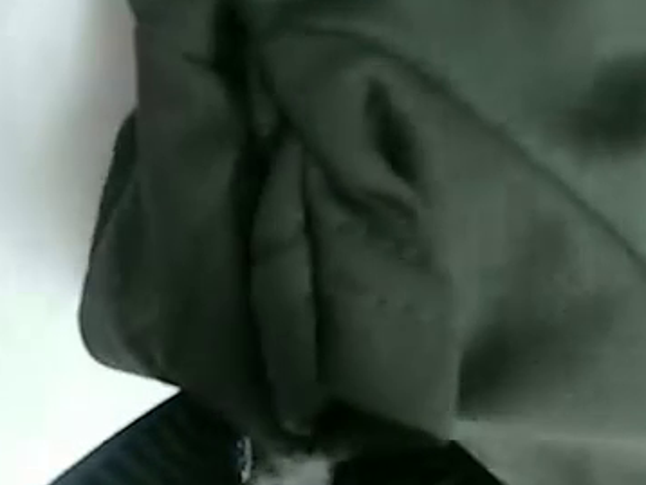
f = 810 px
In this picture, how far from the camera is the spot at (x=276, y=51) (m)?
0.111
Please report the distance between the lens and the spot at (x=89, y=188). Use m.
0.114
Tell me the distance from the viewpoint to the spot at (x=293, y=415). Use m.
0.117
